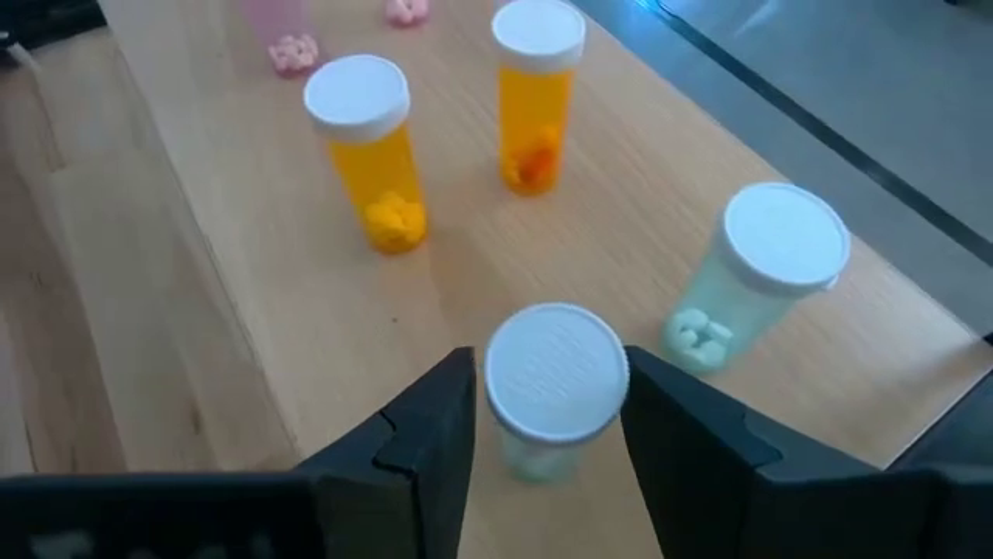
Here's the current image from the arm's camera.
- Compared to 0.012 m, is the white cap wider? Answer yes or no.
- yes
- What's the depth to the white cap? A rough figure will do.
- approx. 0.09 m
